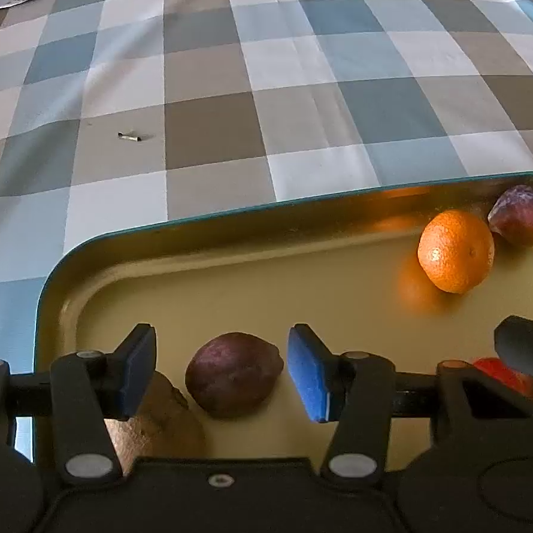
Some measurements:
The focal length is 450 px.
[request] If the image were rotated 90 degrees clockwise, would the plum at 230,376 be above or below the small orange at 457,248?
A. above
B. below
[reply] A.
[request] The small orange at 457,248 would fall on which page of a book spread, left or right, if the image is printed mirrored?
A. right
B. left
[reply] B.
